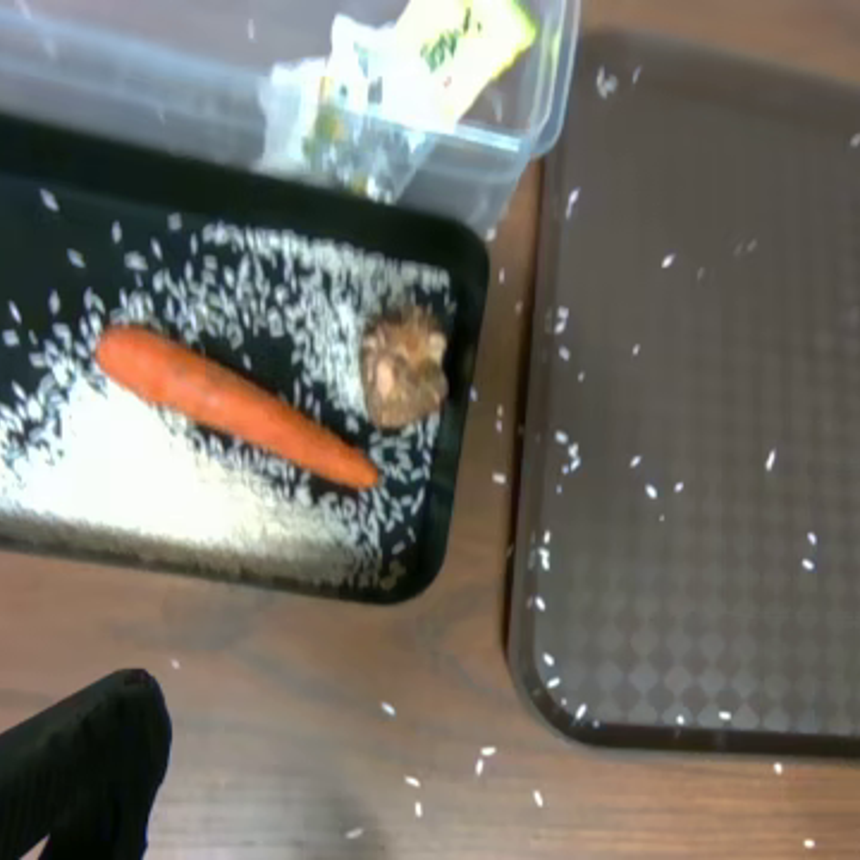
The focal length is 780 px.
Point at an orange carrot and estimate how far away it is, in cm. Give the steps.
Location: (161, 371)
Endpoints: (99, 340), (376, 479)
Size in the image = √((376 − 99)² + (479 − 340)²) = 310 px
Physical size ≈ 13.5 cm
Distance = focal length × physical size ÷ size in the image = 780 × 13.5 ÷ 310 = 34.0 cm
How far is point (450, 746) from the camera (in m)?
0.345
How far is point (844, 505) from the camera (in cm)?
42.3
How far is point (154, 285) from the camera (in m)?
0.371
